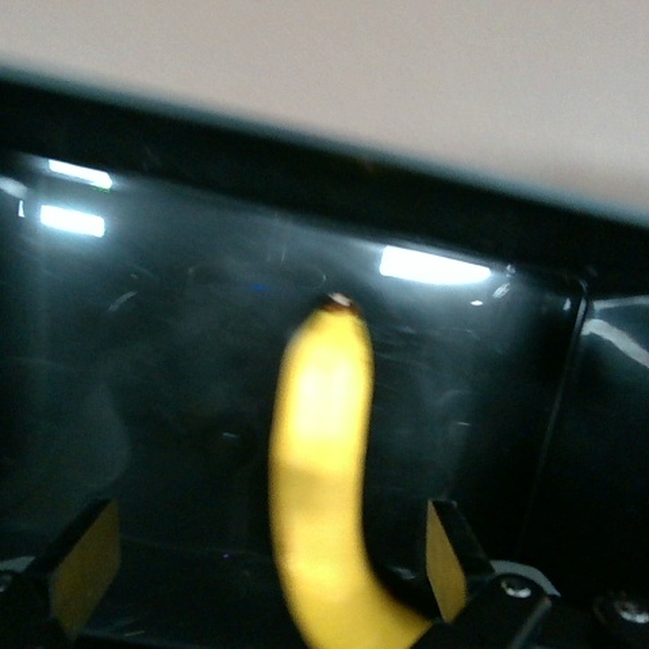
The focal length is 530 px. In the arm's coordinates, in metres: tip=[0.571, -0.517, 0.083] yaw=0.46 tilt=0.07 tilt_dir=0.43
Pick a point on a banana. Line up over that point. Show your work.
Banana: at (321, 475)
Going straight down, the gripper lands at: (272, 469)
Gap right in the image ≈ 0.019 m
Gap up in the image ≈ 0.000 m
Image right, in the arm's axes = (cos(yaw), sin(yaw)) = (cos(0.46), sin(0.46)) = (0.896, 0.444)
Image up, in the arm's axes = (-sin(yaw), cos(yaw)) = (-0.444, 0.896)
Move = gap right × image right + gap up × image up = 0.019 × (0.896, 0.444) + 0.000 × (-0.444, 0.896) = (0.017, 0.008) m
Target = tip + move = (0.571, -0.517) + (0.017, 0.008) = (0.588, -0.509) m
Length of the move = √(0.017² + 0.008²) = 0.019 m
Lined up before the move (within 0.02 m)? 0.019 < 0.02, so yes
